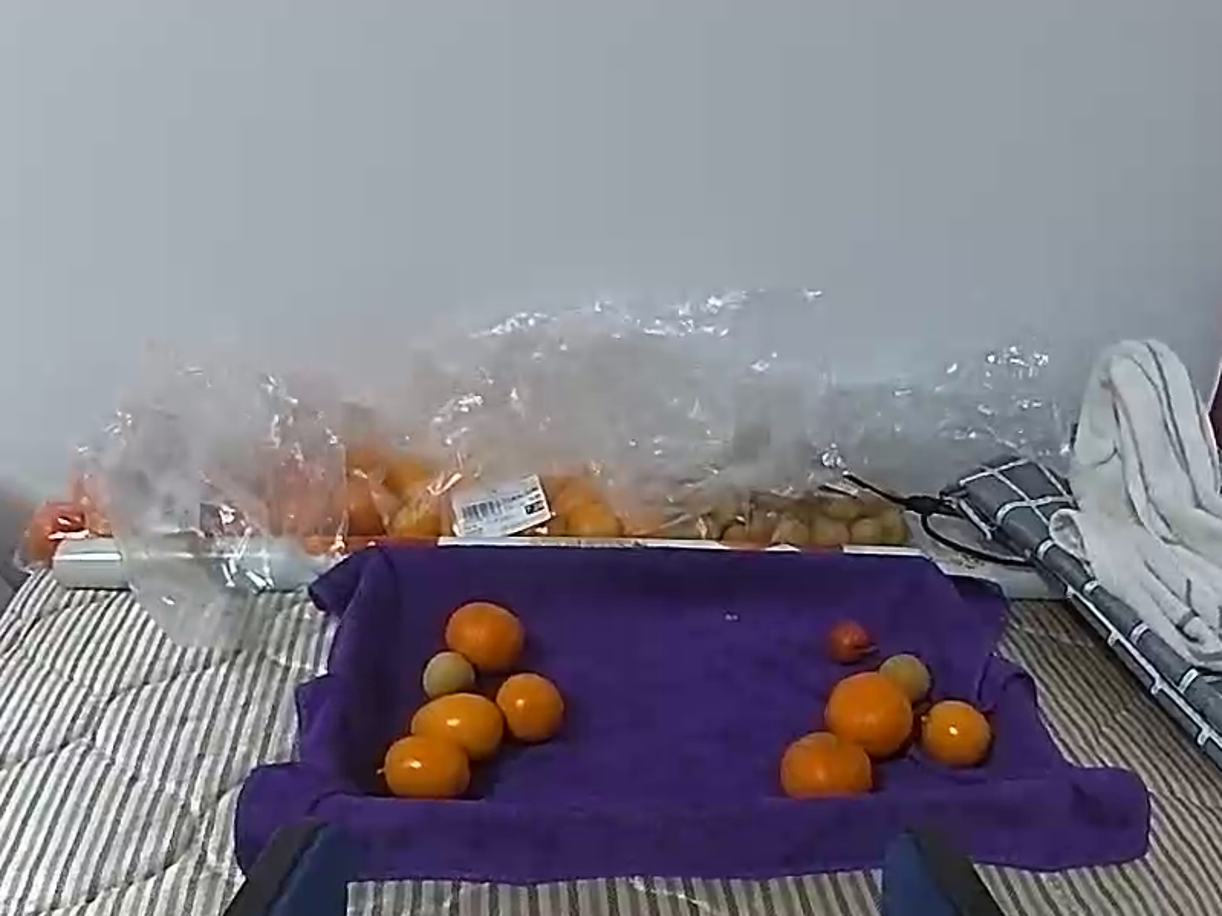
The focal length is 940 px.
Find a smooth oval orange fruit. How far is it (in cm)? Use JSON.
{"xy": [421, 769], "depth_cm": 38.3}
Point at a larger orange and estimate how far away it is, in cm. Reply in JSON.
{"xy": [872, 707], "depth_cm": 42.3}
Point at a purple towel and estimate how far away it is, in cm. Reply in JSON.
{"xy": [693, 665], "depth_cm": 49.5}
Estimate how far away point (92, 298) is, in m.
0.560
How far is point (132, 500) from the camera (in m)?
0.514
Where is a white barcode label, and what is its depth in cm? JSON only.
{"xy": [497, 506], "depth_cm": 58.1}
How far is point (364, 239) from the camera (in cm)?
57.0
